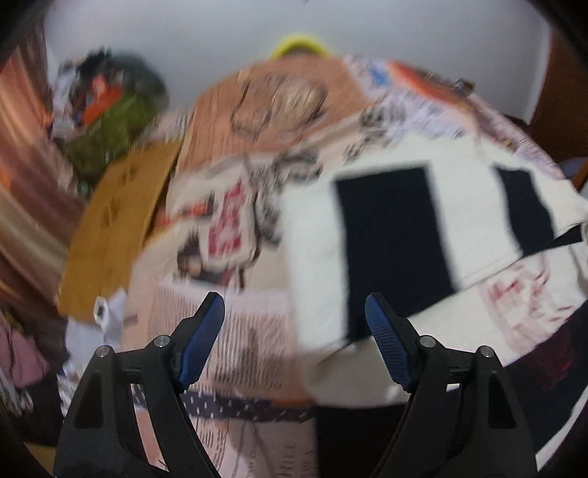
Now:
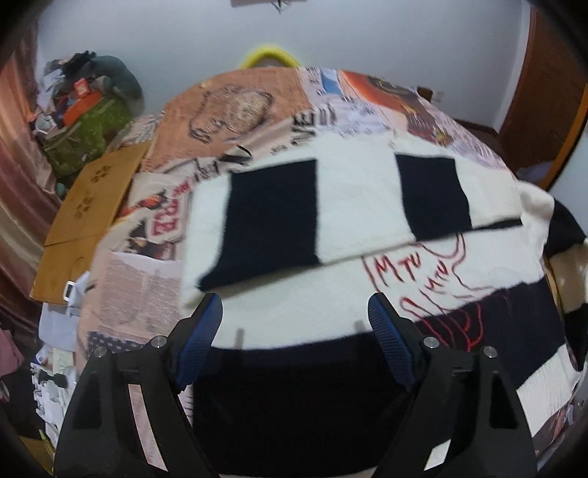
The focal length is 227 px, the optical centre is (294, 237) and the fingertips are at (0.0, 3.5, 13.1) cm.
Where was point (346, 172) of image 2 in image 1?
[454, 183]
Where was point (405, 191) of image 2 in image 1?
[510, 206]
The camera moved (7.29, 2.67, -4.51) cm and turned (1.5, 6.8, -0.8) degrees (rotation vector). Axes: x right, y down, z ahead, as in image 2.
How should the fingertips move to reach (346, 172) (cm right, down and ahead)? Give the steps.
In image 1: (454, 183)
Lens distortion: too large to triangulate
Depth ≈ 24.2 cm
Right of the camera ≈ 5.7 cm
Down from the camera ≈ -7.2 cm
Offset = (right, down, depth) - fingertips = (5.7, -7.2, 24.2) - (0.0, 3.5, 13.1) = (5.7, -10.7, 11.1) cm
Would the fingertips close on that exact spot? no
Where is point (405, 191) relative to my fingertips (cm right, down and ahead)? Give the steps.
In image 1: (510, 206)
Lens distortion: too large to triangulate
Depth ≈ 22.9 cm
Right of the camera ≈ 12.4 cm
Down from the camera ≈ -5.1 cm
Offset = (right, down, depth) - fingertips = (12.4, -5.1, 22.9) - (0.0, 3.5, 13.1) = (12.4, -8.6, 9.8) cm
Would the fingertips close on that exact spot? no
